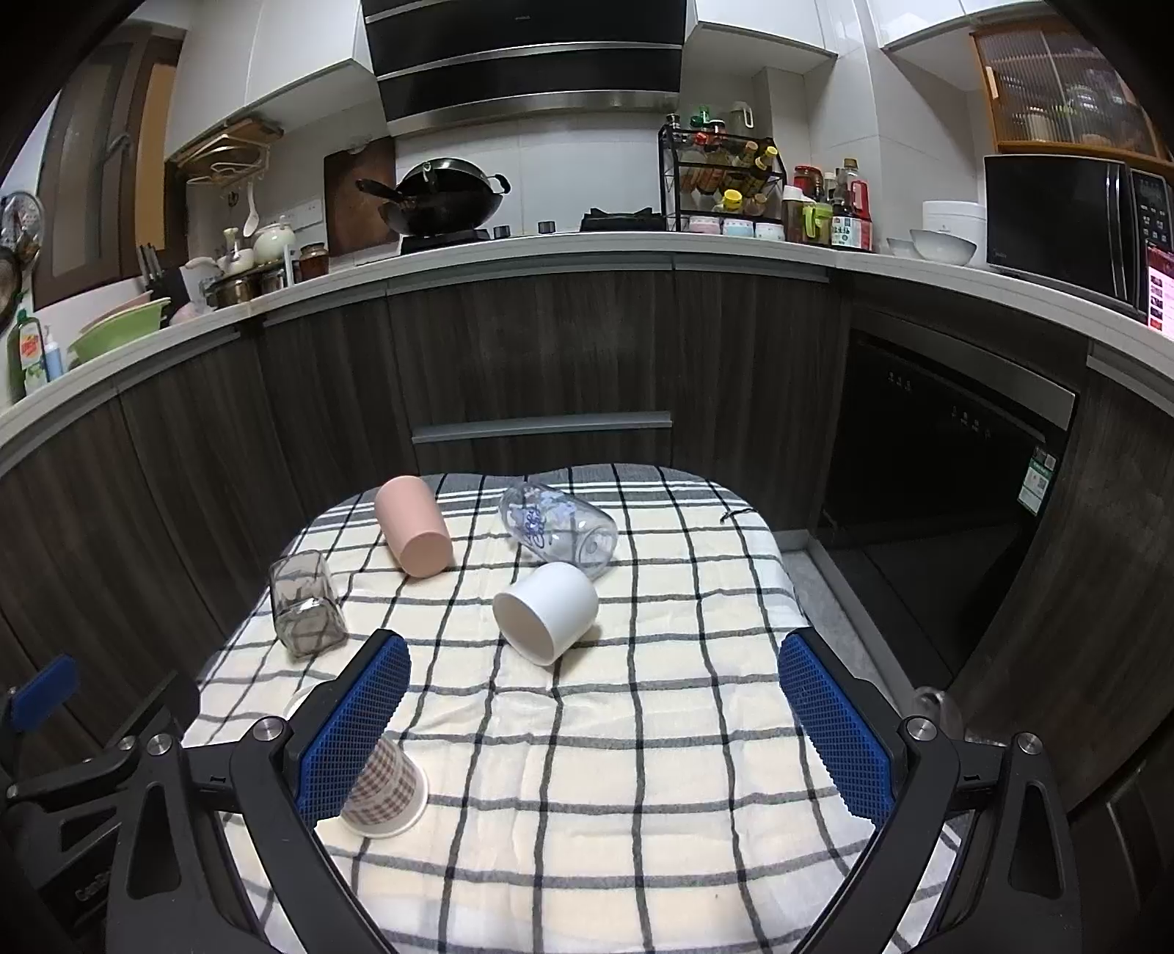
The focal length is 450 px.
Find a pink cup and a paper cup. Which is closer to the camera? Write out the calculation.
Pink cup: at (409, 518), depth ≈ 43.6 cm
Paper cup: at (548, 607), depth ≈ 32.3 cm
Compare the depths: 32.3 < 43.6
Closer to the camera: paper cup
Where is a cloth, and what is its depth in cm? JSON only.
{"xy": [637, 793], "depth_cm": 24.6}
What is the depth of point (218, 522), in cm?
71.6
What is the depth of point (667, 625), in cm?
37.8
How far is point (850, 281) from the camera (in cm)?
78.5
